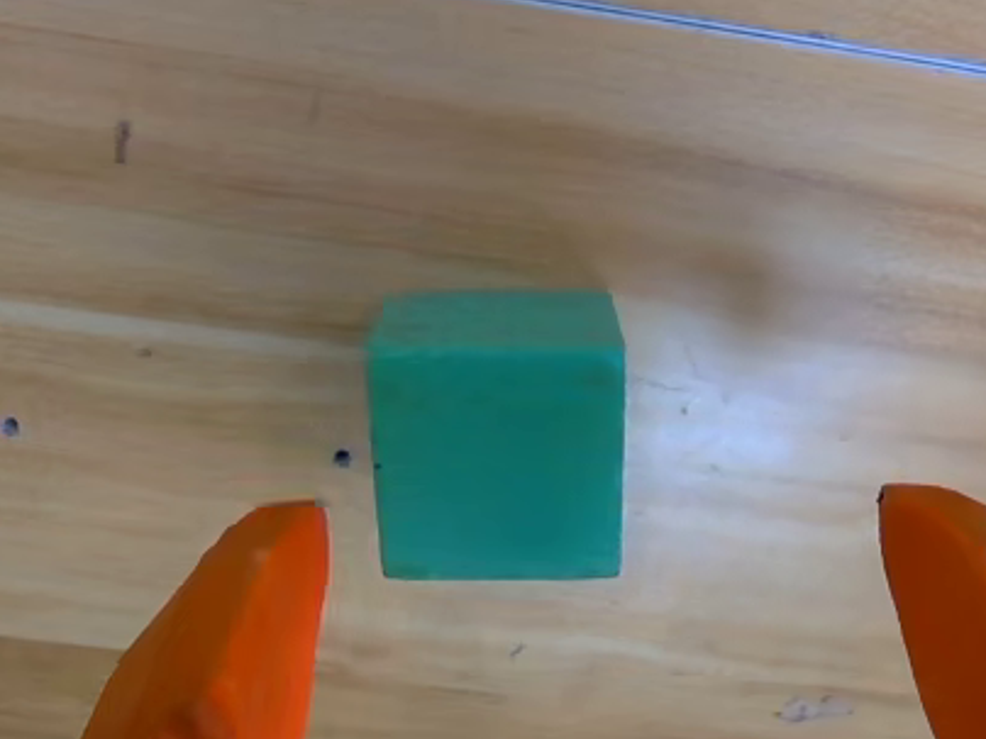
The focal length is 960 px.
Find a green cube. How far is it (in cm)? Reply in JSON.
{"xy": [496, 389], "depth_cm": 14.8}
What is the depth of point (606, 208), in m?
0.177
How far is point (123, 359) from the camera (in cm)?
18.8
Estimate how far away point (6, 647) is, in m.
0.216
